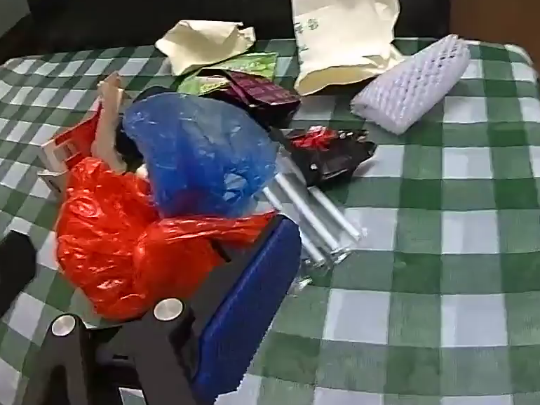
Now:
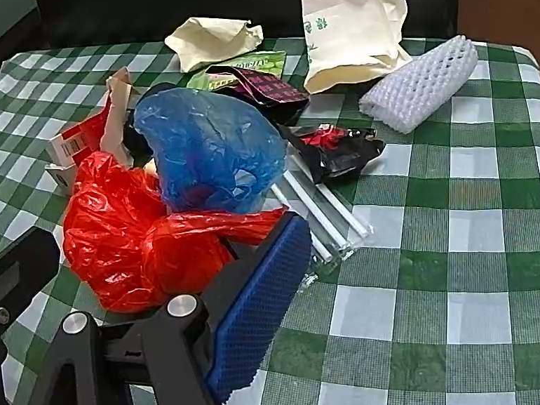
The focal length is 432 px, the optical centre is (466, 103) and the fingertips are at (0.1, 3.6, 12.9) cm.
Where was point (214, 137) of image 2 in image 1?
[203, 142]
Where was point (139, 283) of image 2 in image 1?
[132, 289]
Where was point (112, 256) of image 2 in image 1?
[105, 262]
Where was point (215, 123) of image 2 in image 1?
[203, 127]
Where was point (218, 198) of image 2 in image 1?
[209, 202]
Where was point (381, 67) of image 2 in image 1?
[373, 67]
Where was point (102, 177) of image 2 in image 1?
[94, 183]
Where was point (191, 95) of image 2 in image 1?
[179, 100]
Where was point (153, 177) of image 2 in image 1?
[145, 182]
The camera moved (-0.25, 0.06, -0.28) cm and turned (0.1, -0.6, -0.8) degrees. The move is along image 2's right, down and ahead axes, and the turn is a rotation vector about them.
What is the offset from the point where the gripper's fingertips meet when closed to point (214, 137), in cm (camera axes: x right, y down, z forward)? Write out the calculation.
Match in image 1: (203, 142)
Lens distortion: too large to triangulate
Depth by eye ≈ 18.0 cm
Right of the camera ≈ -12.0 cm
Down from the camera ≈ 1.6 cm
Offset = (right, down, depth) - fingertips = (-12.0, 1.6, 18.0) - (0.1, 3.6, 12.9) = (-12.1, -2.0, 5.1) cm
Between the fingers? no
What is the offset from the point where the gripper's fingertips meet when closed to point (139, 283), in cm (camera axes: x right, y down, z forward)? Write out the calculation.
Match in image 1: (132, 289)
Lens distortion: too large to triangulate
Depth by eye ≈ 15.9 cm
Right of the camera ≈ -16.8 cm
Down from the camera ≈ 9.2 cm
Offset = (right, down, depth) - fingertips = (-16.8, 9.2, 15.9) - (0.1, 3.6, 12.9) = (-16.9, 5.6, 3.0) cm
Between the fingers? no
